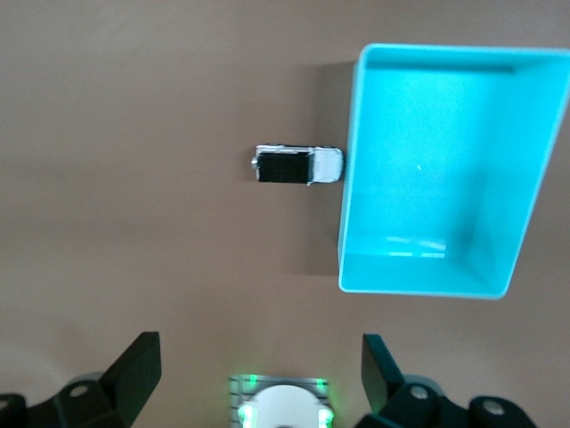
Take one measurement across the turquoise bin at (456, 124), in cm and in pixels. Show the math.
True size ≈ 31.1 cm
Edge pixels: (442, 295), (464, 47)
Size in pixels = √((464 - 442)² + (295 - 47)²) = 249 px
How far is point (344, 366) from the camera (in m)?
0.64
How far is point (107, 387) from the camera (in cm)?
11.3
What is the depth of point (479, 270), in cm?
51.6
